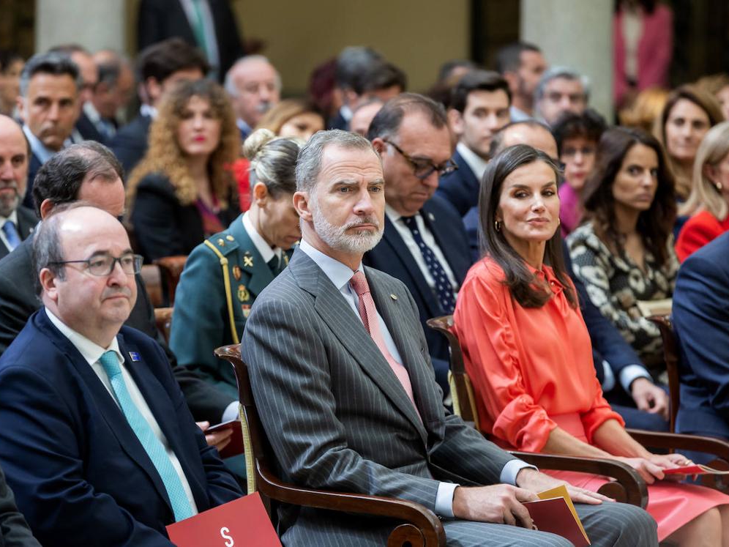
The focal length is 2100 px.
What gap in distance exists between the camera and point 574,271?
9.14m

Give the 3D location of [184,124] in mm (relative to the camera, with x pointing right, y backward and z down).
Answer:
(-914, -10648, -753)

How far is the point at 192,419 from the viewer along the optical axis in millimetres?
5780

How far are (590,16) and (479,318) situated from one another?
8.72 meters

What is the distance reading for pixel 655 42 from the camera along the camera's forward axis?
61.0ft

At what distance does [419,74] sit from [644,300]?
11.7m

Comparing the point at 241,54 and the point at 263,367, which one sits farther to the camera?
the point at 241,54

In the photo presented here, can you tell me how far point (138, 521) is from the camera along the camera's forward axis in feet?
17.0

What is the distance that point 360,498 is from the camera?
5.24 meters

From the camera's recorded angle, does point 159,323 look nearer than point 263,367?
No

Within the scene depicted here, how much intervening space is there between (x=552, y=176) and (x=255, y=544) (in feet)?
7.13

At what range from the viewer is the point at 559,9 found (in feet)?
49.7

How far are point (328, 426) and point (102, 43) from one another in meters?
10.1

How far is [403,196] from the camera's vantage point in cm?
808

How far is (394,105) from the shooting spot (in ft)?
27.1

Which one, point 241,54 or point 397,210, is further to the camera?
point 241,54

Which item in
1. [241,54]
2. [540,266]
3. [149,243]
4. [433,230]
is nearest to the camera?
[540,266]

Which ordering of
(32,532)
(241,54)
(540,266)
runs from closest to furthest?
(32,532), (540,266), (241,54)

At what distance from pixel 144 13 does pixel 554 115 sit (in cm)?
387

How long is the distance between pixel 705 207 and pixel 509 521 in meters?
4.40

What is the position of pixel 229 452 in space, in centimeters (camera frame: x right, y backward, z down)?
(-44, -679, 58)

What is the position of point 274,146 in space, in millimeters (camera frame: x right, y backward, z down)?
(-312, -7254, -440)

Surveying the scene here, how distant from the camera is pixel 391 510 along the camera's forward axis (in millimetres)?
5223
